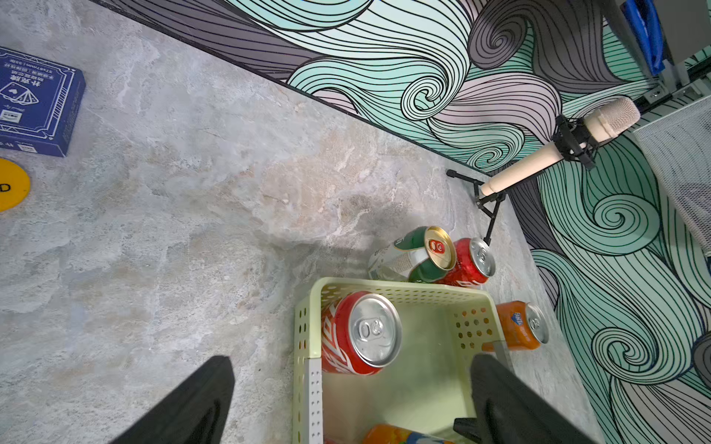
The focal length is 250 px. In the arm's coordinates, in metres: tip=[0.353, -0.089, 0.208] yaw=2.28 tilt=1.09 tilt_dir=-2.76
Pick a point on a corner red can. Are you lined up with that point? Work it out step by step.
Corner red can: at (361, 329)
Where the gripper would land if lowered straight down: (246, 376)
Error right in the image ≈ 0.062 m
Error up in the image ≈ 0.030 m
Image right, in the arm's axes = (cos(yaw), sin(yaw)) = (cos(2.28), sin(2.28)) = (-0.651, 0.759)
Image up, in the arm's axes = (-sin(yaw), cos(yaw)) = (-0.759, -0.651)
Move = error right × image right + error up × image up = 0.062 × (-0.651, 0.759) + 0.030 × (-0.759, -0.651) = (-0.063, 0.028) m
New position = tip + move = (0.353, -0.089) + (-0.063, 0.028) = (0.290, -0.061) m
Distance to move = √((-0.063)² + 0.028²) = 0.069 m
Lined up (within 0.02 m)? 0.069 ≥ 0.02, so no
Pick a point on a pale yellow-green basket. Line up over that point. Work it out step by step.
Pale yellow-green basket: at (416, 396)
Where the gripper would land if lowered straight down: (246, 376)
Error right in the image ≈ 0.221 m
Error up in the image ≈ -0.021 m
Image right, in the arm's axes = (cos(yaw), sin(yaw)) = (cos(2.28), sin(2.28)) = (-0.651, 0.759)
Image up, in the arm's axes = (-sin(yaw), cos(yaw)) = (-0.759, -0.651)
Move = error right × image right + error up × image up = 0.221 × (-0.651, 0.759) + (-0.021) × (-0.759, -0.651) = (-0.128, 0.181) m
New position = tip + move = (0.353, -0.089) + (-0.128, 0.181) = (0.225, 0.092) m
Distance to move = √((-0.128)² + 0.181²) = 0.222 m
Lined up to begin with (within 0.02 m)? 0.222 ≥ 0.02, so no
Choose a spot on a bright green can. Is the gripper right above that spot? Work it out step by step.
Bright green can: at (418, 258)
Where the gripper would land if lowered straight down: (246, 376)
Error right in the image ≈ 0.154 m
Error up in the image ≈ 0.113 m
Image right, in the arm's axes = (cos(yaw), sin(yaw)) = (cos(2.28), sin(2.28)) = (-0.651, 0.759)
Image up, in the arm's axes = (-sin(yaw), cos(yaw)) = (-0.759, -0.651)
Move = error right × image right + error up × image up = 0.154 × (-0.651, 0.759) + 0.113 × (-0.759, -0.651) = (-0.186, 0.043) m
New position = tip + move = (0.353, -0.089) + (-0.186, 0.043) = (0.167, -0.046) m
Distance to move = √((-0.186)² + 0.043²) = 0.191 m
Lined up (within 0.02 m)? 0.191 ≥ 0.02, so no
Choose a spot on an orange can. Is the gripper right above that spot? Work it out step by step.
Orange can: at (524, 324)
Where the gripper would land if lowered straight down: (246, 376)
Error right in the image ≈ 0.337 m
Error up in the image ≈ 0.057 m
Image right, in the arm's axes = (cos(yaw), sin(yaw)) = (cos(2.28), sin(2.28)) = (-0.651, 0.759)
Image up, in the arm's axes = (-sin(yaw), cos(yaw)) = (-0.759, -0.651)
Move = error right × image right + error up × image up = 0.337 × (-0.651, 0.759) + 0.057 × (-0.759, -0.651) = (-0.263, 0.219) m
New position = tip + move = (0.353, -0.089) + (-0.263, 0.219) = (0.090, 0.130) m
Distance to move = √((-0.263)² + 0.219²) = 0.342 m
Lined up (within 0.02 m)? 0.342 ≥ 0.02, so no
